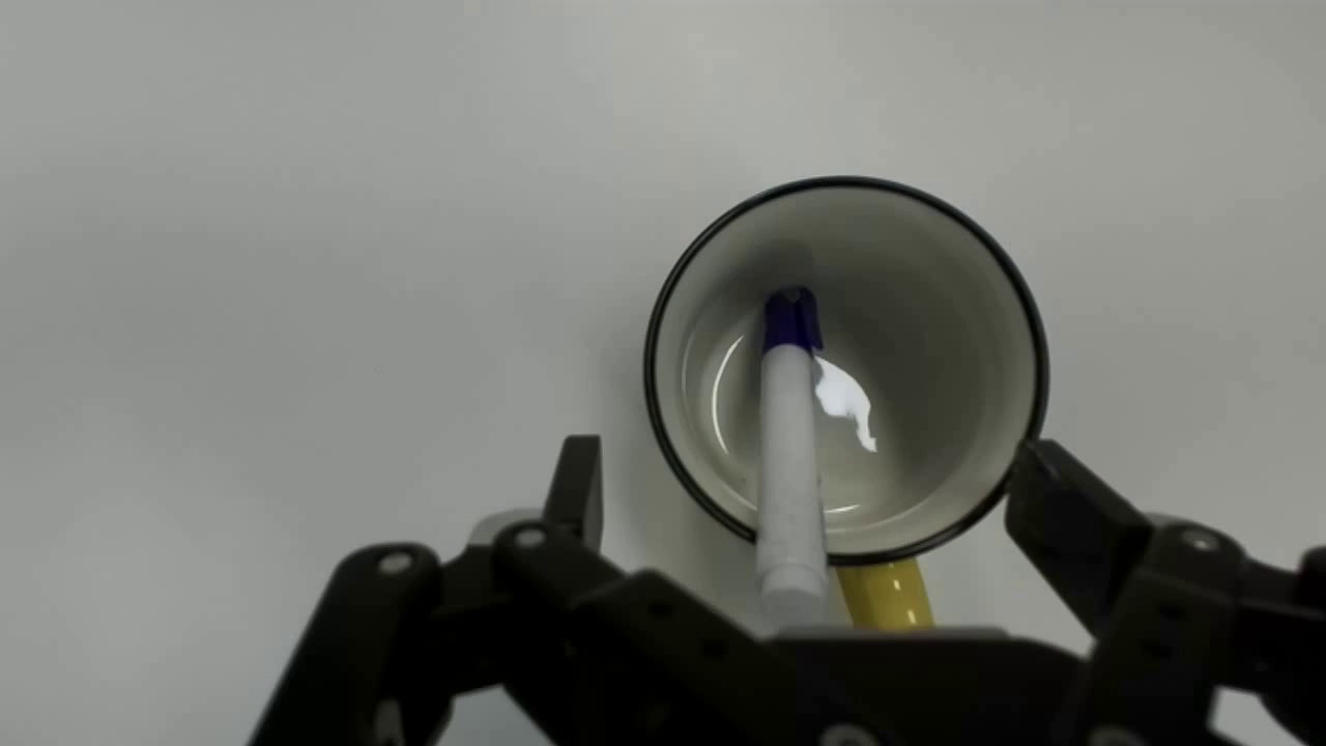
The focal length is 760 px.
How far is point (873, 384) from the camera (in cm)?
24.7
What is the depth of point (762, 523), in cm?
16.6
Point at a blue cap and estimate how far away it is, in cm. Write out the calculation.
Position in the image: (789, 307)
Edge pixels: (765, 319), (817, 319)
Size in pixels = 817 - 765 = 52 px
Actual size ≈ 1.6 cm
Depth = focal length * actual size / size in pixels = 760 * 1.6 / 52 = 23.4 cm
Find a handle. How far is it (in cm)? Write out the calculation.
Position in the image: (886, 597)
Edge pixels: (847, 602), (925, 592)
Size in pixels = sqrt((925 - 847)^2 + (602 - 592)^2) = 79 px
Actual size ≈ 1.8 cm
Depth = focal length * actual size / size in pixels = 760 * 1.8 / 79 = 17.3 cm
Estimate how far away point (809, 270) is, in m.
0.229
